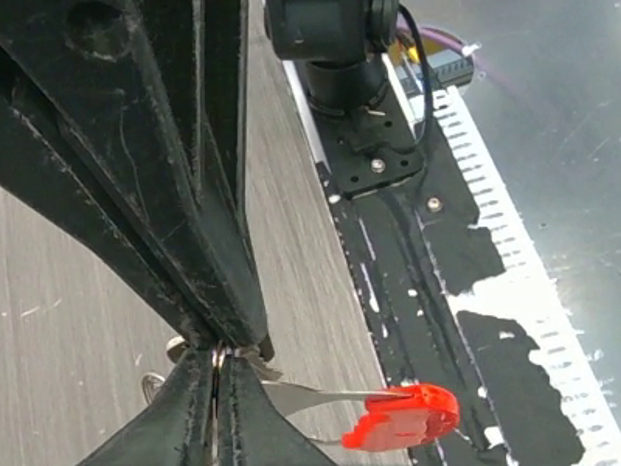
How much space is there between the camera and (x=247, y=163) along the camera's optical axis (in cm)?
57.7

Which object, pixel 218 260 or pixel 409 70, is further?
pixel 409 70

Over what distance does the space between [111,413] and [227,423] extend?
0.430 metres

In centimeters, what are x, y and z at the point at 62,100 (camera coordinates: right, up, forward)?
(-3.5, 1.9, 9.2)

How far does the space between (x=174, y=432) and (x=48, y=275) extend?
0.508 meters

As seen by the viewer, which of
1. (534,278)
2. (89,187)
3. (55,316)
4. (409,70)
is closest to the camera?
(89,187)

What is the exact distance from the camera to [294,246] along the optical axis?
535 millimetres

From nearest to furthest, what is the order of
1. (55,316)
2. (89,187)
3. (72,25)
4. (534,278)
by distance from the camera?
1. (72,25)
2. (89,187)
3. (534,278)
4. (55,316)

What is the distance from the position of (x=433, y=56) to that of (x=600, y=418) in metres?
0.315

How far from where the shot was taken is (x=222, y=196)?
137 mm

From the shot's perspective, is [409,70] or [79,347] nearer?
[79,347]

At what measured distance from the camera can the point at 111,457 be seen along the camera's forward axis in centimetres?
8.4

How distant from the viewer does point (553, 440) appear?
1.442 ft

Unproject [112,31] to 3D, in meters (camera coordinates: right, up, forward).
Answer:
(-0.026, 0.026, 0.087)

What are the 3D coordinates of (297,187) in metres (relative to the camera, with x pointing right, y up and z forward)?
(-0.013, 0.037, 0.558)

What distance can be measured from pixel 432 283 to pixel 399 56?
0.696 feet

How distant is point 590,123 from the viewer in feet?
1.789

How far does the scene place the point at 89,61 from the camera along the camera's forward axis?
0.089 metres

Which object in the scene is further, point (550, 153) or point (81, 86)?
point (550, 153)

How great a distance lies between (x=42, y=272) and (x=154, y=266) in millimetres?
484

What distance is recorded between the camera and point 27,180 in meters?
0.103

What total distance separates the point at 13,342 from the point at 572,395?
0.425 metres

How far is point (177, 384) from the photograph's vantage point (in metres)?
0.119
